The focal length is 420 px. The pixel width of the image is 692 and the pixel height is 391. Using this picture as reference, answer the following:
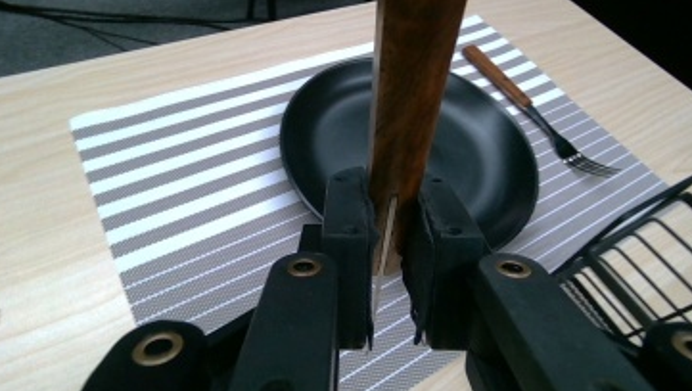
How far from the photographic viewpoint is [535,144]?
38.9cm

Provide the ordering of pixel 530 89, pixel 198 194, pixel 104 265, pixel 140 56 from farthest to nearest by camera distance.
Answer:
pixel 530 89, pixel 140 56, pixel 198 194, pixel 104 265

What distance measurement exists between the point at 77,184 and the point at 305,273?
0.993 feet

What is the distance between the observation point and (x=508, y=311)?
6.2 cm

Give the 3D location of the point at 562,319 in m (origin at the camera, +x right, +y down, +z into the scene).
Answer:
(0.031, 0.018, 0.060)

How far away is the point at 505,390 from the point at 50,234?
31.2 centimetres

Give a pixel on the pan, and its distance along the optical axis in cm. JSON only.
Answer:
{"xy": [480, 146], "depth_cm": 36.2}

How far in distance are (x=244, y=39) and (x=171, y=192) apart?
0.635 feet

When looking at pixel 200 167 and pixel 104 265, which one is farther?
pixel 200 167

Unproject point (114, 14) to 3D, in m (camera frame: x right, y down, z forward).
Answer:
(-0.784, -0.612, 1.389)

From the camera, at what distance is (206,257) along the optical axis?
0.29 meters

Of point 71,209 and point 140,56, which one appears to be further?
point 140,56

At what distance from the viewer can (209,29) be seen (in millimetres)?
1402

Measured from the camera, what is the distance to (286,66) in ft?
1.33

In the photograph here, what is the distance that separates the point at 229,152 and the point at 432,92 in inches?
11.43

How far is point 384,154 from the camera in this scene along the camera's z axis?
0.08 m

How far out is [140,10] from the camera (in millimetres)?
1415

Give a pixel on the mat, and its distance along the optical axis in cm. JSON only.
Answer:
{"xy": [183, 184], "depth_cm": 31.7}

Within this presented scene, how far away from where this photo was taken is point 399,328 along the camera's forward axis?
27.7 cm

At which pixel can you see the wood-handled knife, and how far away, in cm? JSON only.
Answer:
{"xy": [415, 77], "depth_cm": 6.8}
